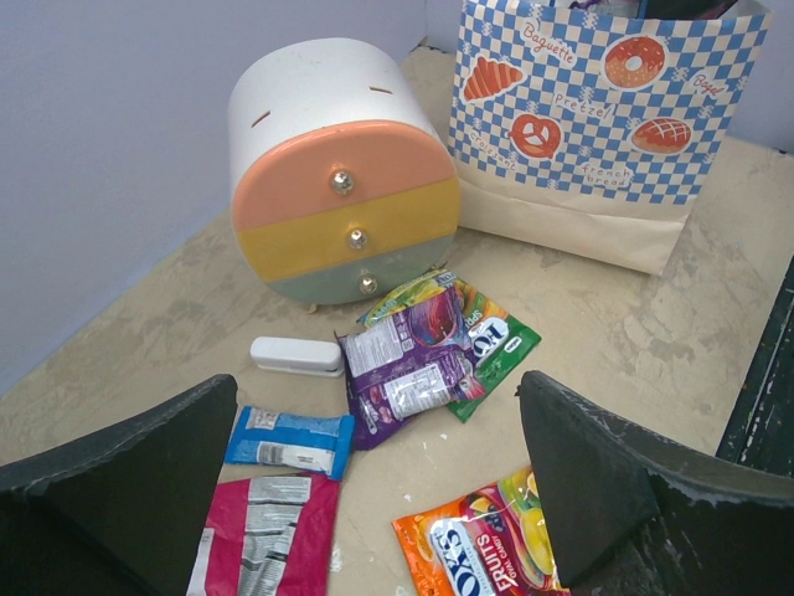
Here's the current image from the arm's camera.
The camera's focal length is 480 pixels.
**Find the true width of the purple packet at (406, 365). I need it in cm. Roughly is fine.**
14 centimeters.

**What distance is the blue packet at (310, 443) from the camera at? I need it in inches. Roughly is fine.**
19 inches.

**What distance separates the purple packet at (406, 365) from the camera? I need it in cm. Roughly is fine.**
51 centimeters.

